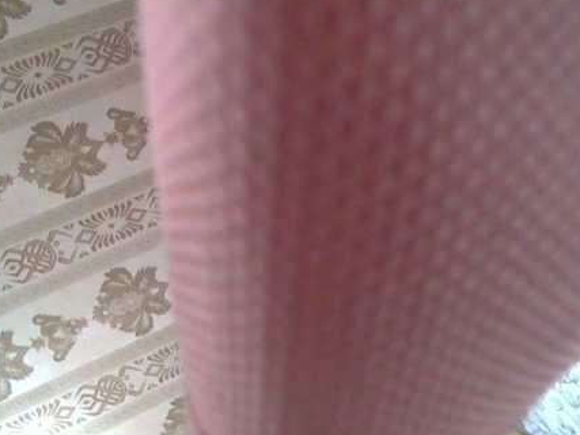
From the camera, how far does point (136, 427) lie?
51.2 cm

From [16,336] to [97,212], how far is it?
5.18 inches

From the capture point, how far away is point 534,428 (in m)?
0.484

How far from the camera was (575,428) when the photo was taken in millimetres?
415

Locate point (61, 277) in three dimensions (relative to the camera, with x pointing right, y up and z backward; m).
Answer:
(-0.204, -0.054, -0.482)

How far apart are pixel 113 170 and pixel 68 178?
3.8 centimetres

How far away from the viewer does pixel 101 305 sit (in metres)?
0.492

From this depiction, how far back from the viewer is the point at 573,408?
0.403 meters

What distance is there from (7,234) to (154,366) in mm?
177

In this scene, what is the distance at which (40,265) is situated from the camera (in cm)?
47.7

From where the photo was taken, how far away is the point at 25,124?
1.514 ft

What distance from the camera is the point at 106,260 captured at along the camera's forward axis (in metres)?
0.488

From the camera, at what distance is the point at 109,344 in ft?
1.632

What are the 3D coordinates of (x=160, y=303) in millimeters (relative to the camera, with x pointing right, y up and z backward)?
(-121, -81, -503)

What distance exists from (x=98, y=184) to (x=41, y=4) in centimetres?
15.5

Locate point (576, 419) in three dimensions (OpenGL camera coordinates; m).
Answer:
(0.228, -0.161, -0.406)

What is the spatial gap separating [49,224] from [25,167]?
5.3cm
